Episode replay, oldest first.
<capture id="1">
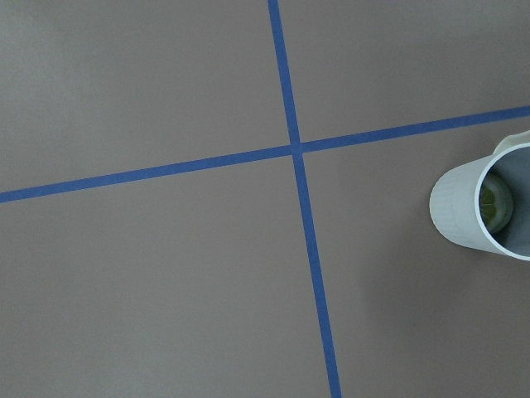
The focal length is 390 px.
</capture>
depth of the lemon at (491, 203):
34.5 cm
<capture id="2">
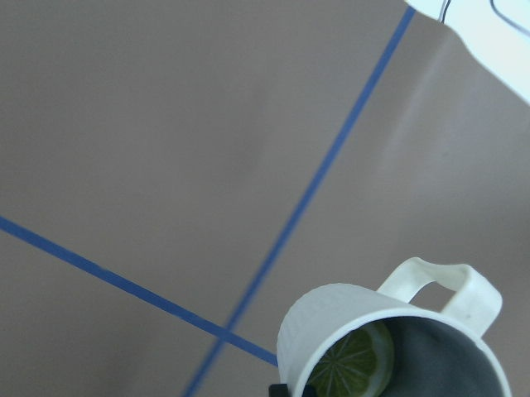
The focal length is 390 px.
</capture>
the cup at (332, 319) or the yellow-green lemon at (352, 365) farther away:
The yellow-green lemon
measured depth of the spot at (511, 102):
42.5 cm
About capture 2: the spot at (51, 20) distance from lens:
32.5 cm
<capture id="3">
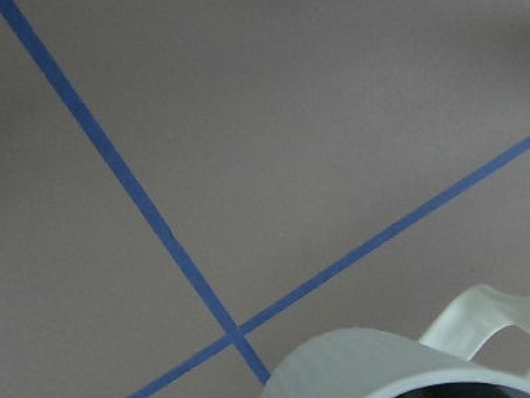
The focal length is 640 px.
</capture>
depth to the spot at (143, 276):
43.0 cm
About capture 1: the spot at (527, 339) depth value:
36.0 cm
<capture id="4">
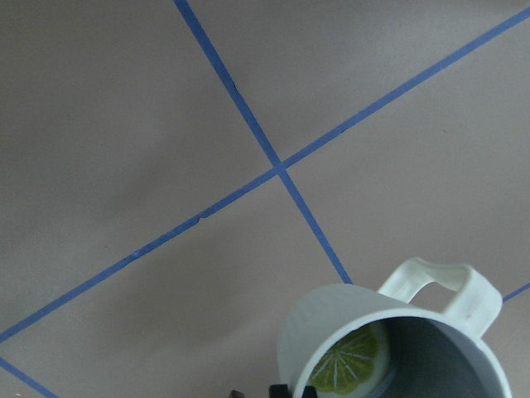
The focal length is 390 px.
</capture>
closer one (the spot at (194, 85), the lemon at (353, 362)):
The lemon at (353, 362)
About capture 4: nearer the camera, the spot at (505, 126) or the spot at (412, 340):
The spot at (412, 340)
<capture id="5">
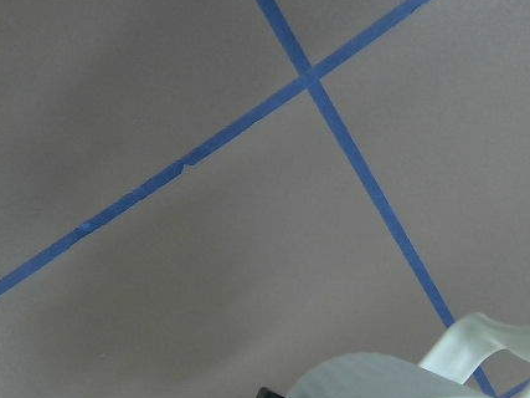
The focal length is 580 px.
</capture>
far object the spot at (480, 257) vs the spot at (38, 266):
The spot at (480, 257)
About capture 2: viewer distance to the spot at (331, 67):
37.9 cm
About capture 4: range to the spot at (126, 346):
47.2 cm
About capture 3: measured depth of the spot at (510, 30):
45.3 cm
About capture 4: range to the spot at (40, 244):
39.4 cm
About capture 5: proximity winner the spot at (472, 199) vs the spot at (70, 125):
The spot at (70, 125)
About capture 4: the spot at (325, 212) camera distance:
45.5 cm
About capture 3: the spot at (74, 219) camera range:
40.2 cm
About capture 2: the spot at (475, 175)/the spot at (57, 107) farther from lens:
The spot at (475, 175)
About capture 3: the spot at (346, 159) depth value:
44.8 cm
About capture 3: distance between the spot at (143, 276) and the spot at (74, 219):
6.2 cm
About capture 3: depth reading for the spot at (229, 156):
42.1 cm
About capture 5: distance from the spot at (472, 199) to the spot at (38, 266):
33.1 cm
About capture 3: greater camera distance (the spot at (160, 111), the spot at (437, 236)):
The spot at (437, 236)
